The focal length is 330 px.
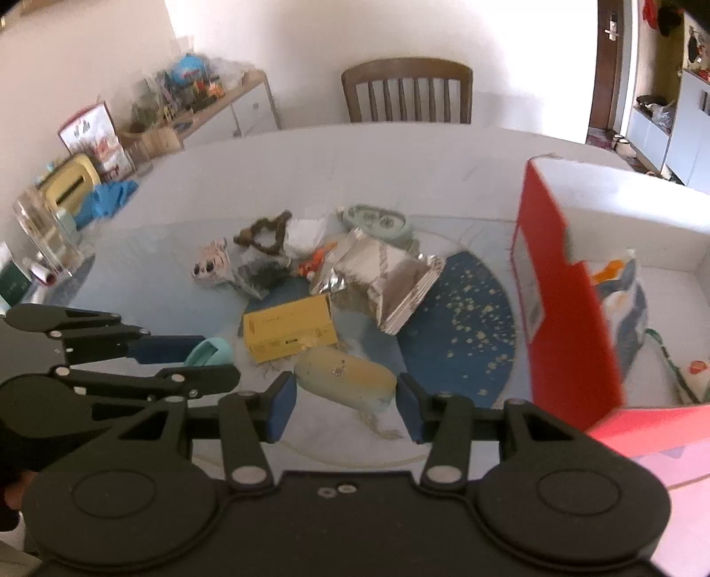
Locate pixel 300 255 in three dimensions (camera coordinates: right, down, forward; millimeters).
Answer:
(-49, -48, 330)

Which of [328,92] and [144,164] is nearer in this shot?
[144,164]

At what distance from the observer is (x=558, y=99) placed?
90.2 cm

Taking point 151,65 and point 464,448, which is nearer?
point 464,448

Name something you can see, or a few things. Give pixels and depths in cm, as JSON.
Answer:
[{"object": "yellowish oblong capsule-shaped case", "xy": [345, 381], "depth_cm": 14.6}]

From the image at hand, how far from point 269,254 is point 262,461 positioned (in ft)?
1.02

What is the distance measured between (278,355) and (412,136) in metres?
0.43

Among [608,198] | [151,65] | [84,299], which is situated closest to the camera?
[608,198]

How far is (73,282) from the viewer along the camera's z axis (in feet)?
1.40

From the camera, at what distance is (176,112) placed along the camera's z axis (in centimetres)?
93.4

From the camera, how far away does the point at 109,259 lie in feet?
1.45

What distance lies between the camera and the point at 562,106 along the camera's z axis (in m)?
0.92

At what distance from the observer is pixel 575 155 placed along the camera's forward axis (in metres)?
0.42

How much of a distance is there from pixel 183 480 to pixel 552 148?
616 millimetres

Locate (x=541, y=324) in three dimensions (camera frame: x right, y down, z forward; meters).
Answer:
(0.140, 0.016, 0.212)

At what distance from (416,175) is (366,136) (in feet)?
0.57

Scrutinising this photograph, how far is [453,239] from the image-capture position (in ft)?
1.09

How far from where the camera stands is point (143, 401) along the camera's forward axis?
0.401ft
